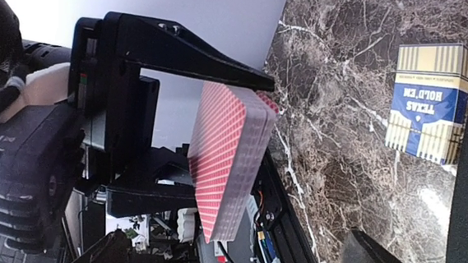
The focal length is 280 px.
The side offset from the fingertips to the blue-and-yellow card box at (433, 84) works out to 5.9 inches to the right.
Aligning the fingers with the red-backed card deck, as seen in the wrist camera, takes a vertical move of 1.5 inches up.
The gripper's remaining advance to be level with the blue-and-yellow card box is 4.2 inches.
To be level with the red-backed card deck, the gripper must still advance 1.2 inches.
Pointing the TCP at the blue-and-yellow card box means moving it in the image up.
